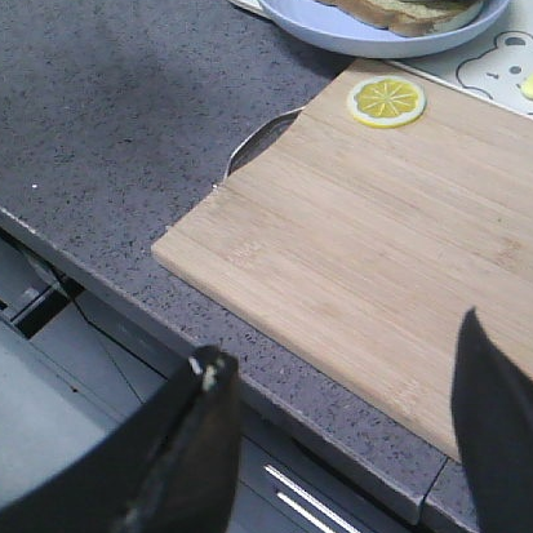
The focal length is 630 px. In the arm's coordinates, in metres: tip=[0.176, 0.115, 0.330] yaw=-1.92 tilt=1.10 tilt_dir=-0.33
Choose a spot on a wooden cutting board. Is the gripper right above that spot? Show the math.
Wooden cutting board: pixel (354, 241)
Where the gripper would land: below the picture
Offset right in the picture ≈ 0.001 m
Offset up in the picture ≈ 0.199 m
Picture right, in the arm's axes = (cos(yaw), sin(yaw)) = (cos(-1.92), sin(-1.92)) = (-0.342, -0.940)
Picture up, in the arm's axes = (-sin(yaw), cos(yaw)) = (0.940, -0.342)
Move = offset right × picture right + offset up × picture up = 0.001 × (-0.342, -0.940) + 0.199 × (0.940, -0.342) = (0.187, -0.069) m
Target = tip + move = (0.176, 0.115) + (0.187, -0.069) = (0.363, 0.046) m
Length of the move = √(0.187² + (-0.069)²) = 0.199 m
Lined up (within 0.02 m)? 0.199 ≥ 0.02, so no
